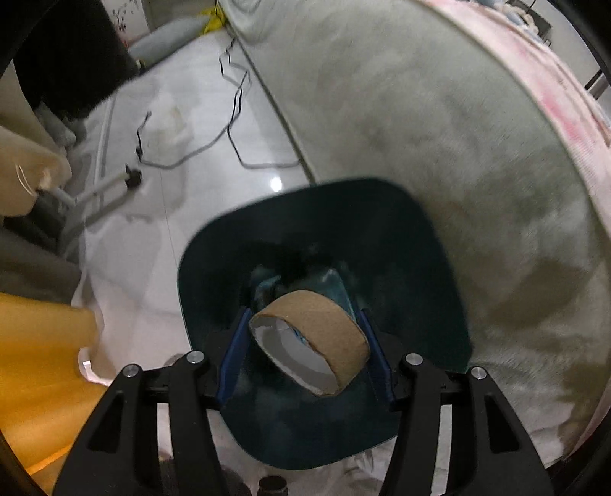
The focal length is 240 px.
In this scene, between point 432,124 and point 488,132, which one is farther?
point 432,124

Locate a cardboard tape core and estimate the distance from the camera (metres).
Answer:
[310,343], 0.081 metres

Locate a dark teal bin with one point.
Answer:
(324, 229)

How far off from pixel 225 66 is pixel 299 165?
54.2 centimetres

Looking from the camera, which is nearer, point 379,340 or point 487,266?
point 379,340

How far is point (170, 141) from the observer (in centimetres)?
50.2

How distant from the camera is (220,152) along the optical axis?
1.652ft

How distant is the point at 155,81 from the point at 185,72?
4.90 inches

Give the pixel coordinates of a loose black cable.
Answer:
(230, 124)

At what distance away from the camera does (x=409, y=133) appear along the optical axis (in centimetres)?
16.2

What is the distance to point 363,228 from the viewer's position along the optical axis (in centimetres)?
26.3

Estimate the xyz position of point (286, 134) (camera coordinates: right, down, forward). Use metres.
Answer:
(-0.042, -0.294, 0.530)

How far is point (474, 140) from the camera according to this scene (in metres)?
0.115

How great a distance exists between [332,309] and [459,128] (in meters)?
0.151

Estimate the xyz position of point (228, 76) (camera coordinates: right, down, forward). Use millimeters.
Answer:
(-251, -587, 585)

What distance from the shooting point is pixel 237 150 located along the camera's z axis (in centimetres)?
50.9

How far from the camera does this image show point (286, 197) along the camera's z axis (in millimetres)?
179

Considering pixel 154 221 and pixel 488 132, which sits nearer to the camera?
pixel 488 132

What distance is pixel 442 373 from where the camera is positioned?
0.068 metres

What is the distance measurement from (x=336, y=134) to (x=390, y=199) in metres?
0.128
